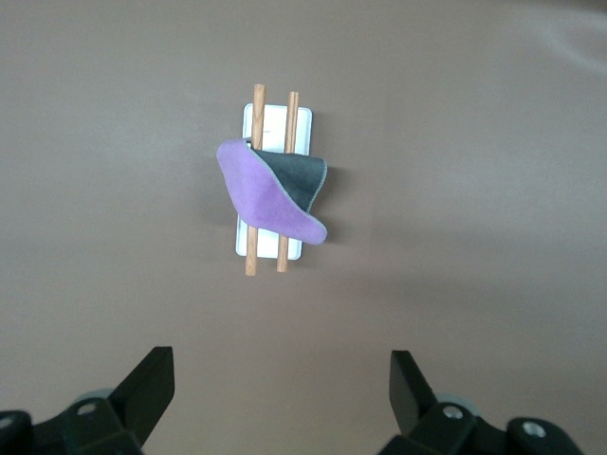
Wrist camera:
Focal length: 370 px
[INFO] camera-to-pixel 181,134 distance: 57.7 cm
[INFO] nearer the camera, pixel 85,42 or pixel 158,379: Pixel 158,379
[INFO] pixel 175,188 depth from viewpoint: 58.7 cm
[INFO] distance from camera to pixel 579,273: 61.0 cm
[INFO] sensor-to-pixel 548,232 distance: 60.2 cm
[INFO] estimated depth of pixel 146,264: 60.0 cm
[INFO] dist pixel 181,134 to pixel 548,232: 61.7 cm
